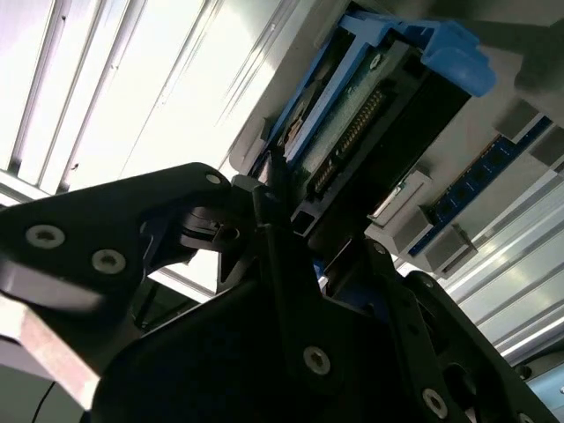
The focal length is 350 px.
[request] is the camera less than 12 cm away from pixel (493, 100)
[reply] no
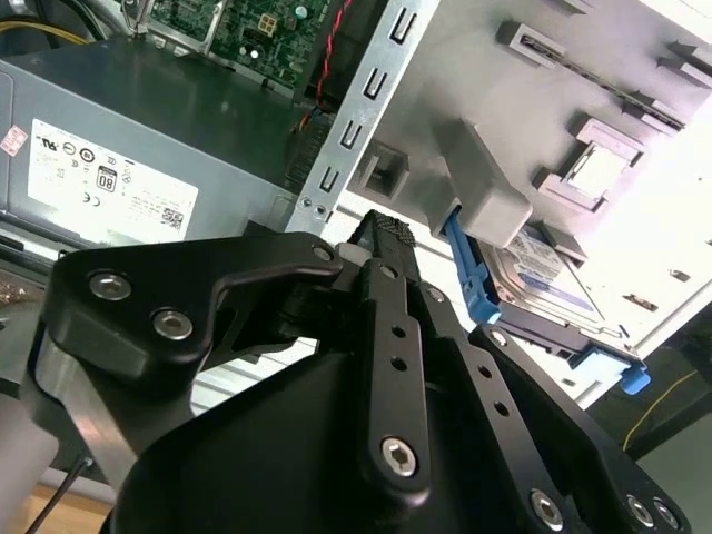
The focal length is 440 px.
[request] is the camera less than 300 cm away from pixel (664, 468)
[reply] yes
